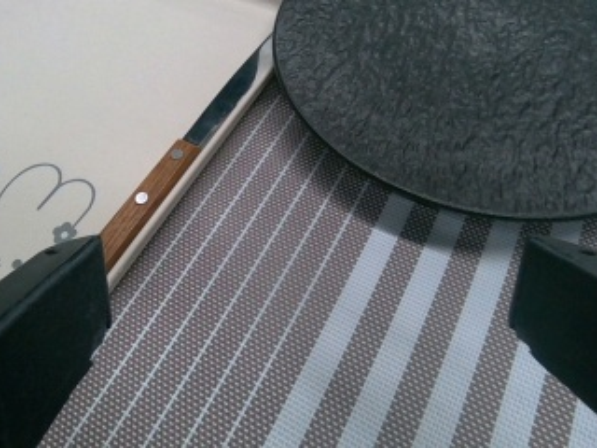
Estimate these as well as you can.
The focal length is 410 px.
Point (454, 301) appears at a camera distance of 16.9 centimetres.
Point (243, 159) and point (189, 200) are 3.4 centimetres apart.
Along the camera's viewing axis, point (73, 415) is 14.7 centimetres out.
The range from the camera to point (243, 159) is 20.1 centimetres.
